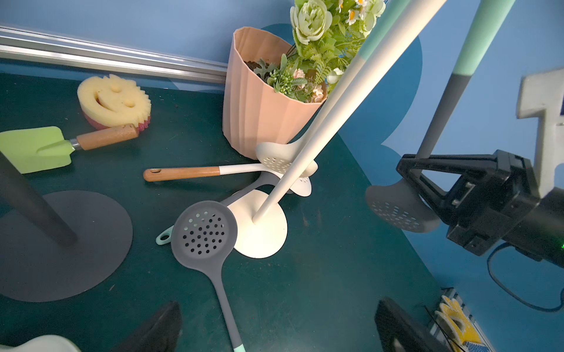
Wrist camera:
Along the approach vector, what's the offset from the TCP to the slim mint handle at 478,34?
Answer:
12.1 cm
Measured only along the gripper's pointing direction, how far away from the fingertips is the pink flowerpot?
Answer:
30.8 cm
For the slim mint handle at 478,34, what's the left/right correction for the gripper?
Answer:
15.1 cm right
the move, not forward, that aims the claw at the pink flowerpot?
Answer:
2.7 cm left, 3.8 cm up
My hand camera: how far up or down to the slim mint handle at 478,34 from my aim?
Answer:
11.9 cm up
